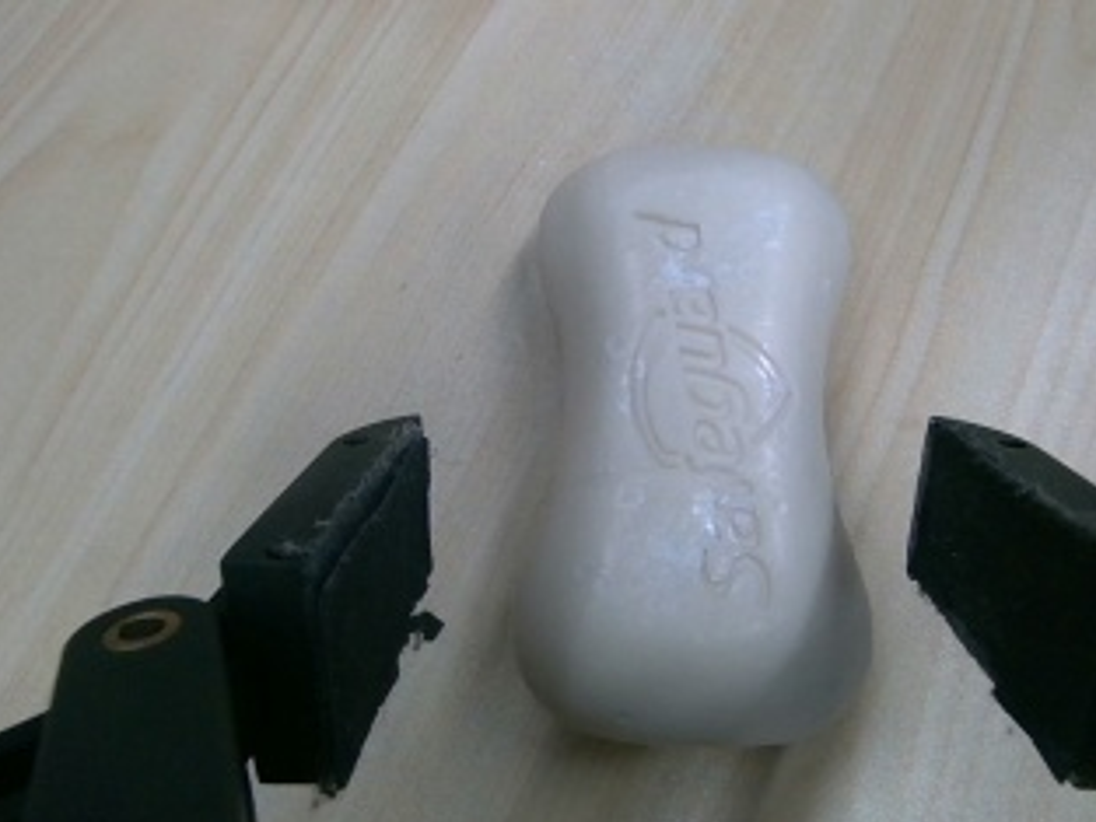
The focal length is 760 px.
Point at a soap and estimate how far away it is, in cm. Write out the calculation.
Position in the image: (698, 435)
Opposite edges: (693, 148), (693, 743)
Size in the image = 743 - 148 = 595 px
Physical size ~ 8.8 cm
Depth = focal length * physical size / size in the image = 760 * 8.8 / 595 = 11.2 cm
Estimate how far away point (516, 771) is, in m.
0.123
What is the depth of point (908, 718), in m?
0.123
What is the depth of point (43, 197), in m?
0.154
